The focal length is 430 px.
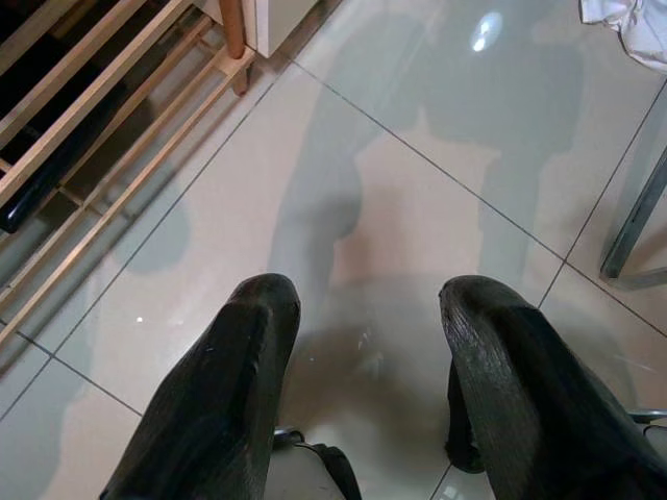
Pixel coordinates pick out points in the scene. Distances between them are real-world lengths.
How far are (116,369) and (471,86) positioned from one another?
69.4 cm

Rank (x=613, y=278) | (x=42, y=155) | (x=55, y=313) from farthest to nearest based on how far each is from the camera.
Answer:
(x=613, y=278) > (x=55, y=313) > (x=42, y=155)

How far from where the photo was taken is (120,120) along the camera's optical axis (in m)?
0.555

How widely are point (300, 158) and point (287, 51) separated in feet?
0.564

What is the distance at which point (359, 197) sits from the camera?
25.91 inches

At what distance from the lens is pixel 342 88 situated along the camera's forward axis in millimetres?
671

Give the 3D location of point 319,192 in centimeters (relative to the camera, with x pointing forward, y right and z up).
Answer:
(65.2, -2.7, 8.7)

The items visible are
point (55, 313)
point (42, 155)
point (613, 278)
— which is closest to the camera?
point (42, 155)

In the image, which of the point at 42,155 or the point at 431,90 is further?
the point at 431,90

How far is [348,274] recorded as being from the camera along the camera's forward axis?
646 millimetres

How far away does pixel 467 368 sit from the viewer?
3.33 inches

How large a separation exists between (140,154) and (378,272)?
15.14 inches

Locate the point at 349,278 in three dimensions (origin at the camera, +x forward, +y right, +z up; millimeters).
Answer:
(646, 19, -45)

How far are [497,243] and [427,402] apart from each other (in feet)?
0.893

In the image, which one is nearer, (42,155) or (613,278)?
(42,155)

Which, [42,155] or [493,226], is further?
[493,226]

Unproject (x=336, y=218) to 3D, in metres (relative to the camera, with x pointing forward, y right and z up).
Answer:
(0.651, -0.002, 0.047)

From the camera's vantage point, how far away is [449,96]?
27.05 inches

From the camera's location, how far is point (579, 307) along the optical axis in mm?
683

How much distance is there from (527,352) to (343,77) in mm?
672

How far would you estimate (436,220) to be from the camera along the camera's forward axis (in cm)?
66.8

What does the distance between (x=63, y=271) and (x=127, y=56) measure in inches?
12.51

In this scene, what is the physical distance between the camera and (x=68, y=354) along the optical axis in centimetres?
58.8
